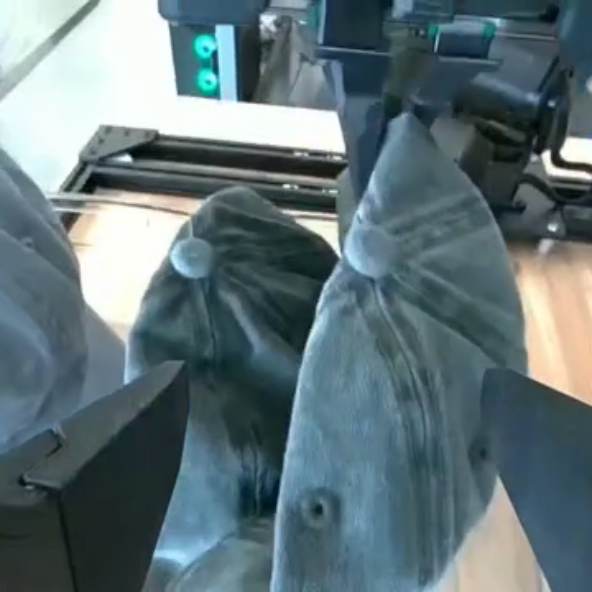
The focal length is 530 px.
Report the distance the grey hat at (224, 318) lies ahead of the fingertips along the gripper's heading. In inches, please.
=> 3.3 inches.
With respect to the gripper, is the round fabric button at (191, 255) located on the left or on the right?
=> Left.
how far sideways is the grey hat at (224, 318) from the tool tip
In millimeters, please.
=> 38 millimeters left.
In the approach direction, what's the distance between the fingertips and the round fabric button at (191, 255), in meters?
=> 0.095 meters.
